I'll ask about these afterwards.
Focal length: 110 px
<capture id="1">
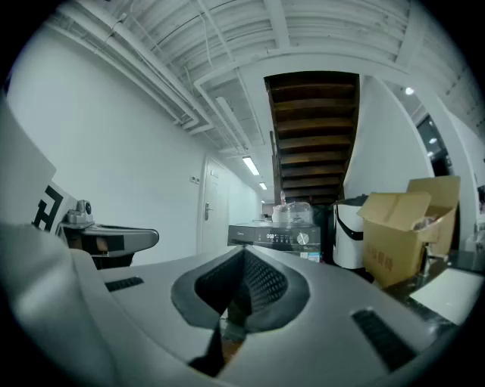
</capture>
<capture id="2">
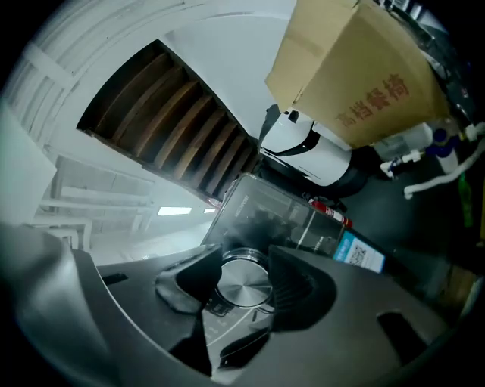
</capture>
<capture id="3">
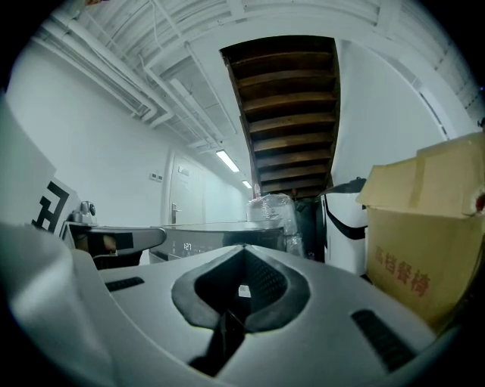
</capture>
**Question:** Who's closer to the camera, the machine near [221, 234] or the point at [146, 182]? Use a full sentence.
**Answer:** Between the machine near [221, 234] and the point at [146, 182], the lens is nearest to the machine near [221, 234].

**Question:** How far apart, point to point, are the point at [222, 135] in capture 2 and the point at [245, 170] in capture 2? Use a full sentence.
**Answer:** The vector from the point at [222, 135] in capture 2 to the point at [245, 170] in capture 2 has a length of 76 centimeters.

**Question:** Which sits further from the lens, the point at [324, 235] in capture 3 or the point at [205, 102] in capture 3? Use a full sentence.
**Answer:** Depth comparison of the point at [205, 102] in capture 3 and the point at [324, 235] in capture 3: the farther is the point at [205, 102] in capture 3.

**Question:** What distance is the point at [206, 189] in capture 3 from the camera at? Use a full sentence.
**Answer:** Looking through the camera, the point at [206, 189] in capture 3 is about 266 centimeters away.

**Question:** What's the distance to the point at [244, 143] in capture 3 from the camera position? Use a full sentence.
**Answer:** Along the camera's viewing axis, the point at [244, 143] in capture 3 is 250 centimeters out.

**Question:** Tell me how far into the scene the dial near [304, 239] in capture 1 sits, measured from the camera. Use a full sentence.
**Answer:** The z-distance from the camera to the dial near [304, 239] in capture 1 is 56 centimeters.

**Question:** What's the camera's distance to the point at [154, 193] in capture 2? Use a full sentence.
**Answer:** Measured from the camera, the point at [154, 193] in capture 2 is 187 centimeters away.

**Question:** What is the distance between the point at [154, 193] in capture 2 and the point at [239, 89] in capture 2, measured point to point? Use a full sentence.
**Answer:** The point at [154, 193] in capture 2 and the point at [239, 89] in capture 2 are 219 centimeters apart.

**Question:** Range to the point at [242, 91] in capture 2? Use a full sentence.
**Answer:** The estimated depth of the point at [242, 91] in capture 2 from the camera is 111 centimeters.

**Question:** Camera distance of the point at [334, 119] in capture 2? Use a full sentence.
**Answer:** The point at [334, 119] in capture 2 is at a depth of 38 centimeters.

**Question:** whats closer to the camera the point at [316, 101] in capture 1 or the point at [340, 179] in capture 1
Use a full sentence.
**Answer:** Weighing the point at [316, 101] in capture 1 against the point at [340, 179] in capture 1 for camera distance, the nearer is the point at [316, 101] in capture 1.

